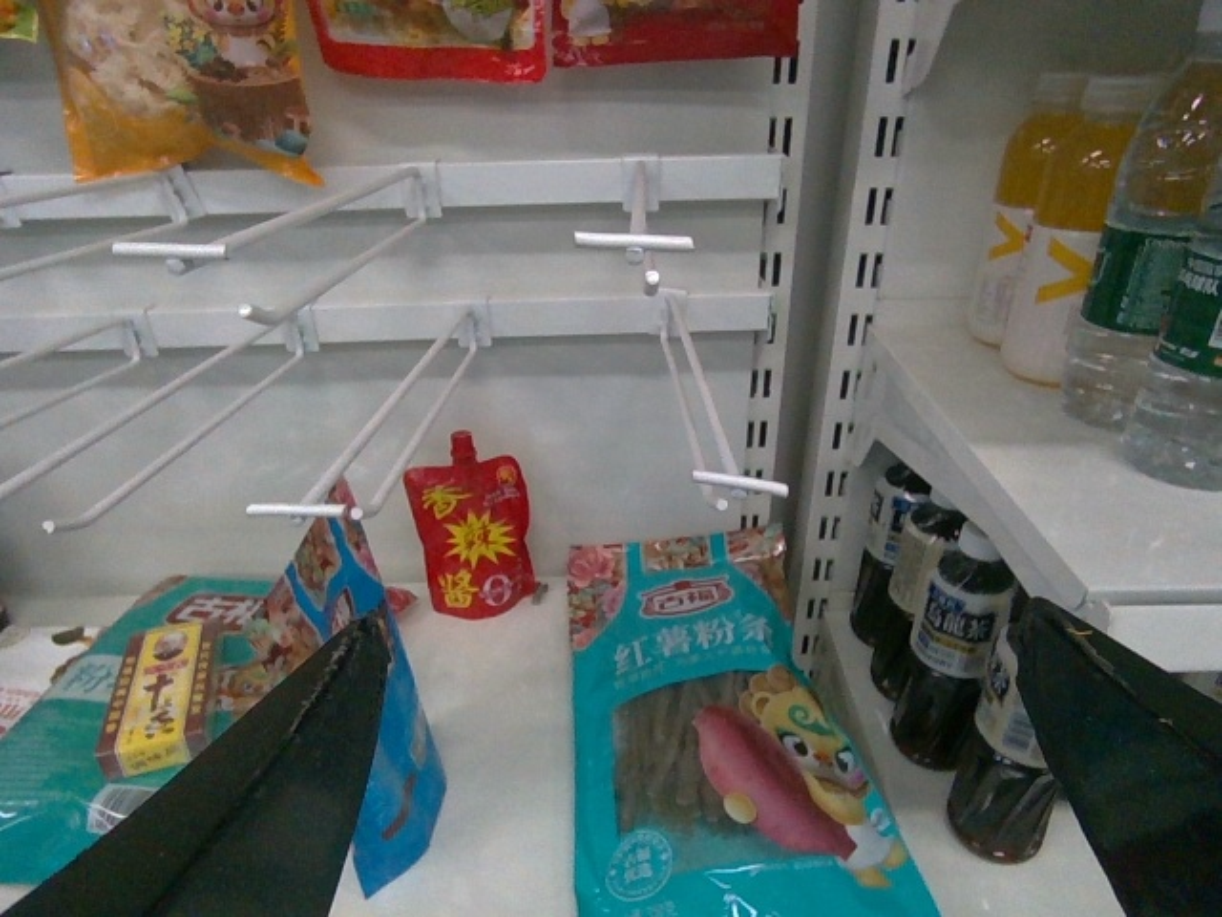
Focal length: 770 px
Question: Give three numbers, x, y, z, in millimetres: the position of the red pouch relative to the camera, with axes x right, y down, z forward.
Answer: (-129, 22, 630)

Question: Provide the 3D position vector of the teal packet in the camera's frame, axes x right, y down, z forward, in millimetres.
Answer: (61, 193, 457)

